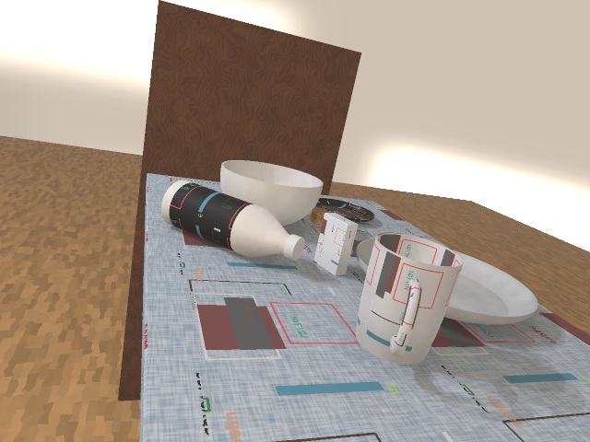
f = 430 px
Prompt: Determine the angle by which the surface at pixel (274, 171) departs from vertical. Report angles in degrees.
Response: 3

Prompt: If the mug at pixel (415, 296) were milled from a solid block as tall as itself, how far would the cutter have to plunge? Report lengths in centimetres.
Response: 9

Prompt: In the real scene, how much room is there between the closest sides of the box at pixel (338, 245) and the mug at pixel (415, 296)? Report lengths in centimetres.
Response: 11

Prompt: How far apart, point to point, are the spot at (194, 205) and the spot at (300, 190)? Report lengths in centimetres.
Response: 16

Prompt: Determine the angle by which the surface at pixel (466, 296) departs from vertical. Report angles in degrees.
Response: 90

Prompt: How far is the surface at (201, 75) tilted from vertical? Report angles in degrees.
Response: 0

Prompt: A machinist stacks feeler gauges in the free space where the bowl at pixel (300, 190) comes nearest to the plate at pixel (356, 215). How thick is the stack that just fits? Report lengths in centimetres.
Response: 6

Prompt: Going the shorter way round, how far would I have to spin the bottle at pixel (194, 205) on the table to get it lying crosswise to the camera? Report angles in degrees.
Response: 29

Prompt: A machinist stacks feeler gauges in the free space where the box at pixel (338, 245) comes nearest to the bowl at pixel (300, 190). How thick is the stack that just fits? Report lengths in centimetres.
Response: 8

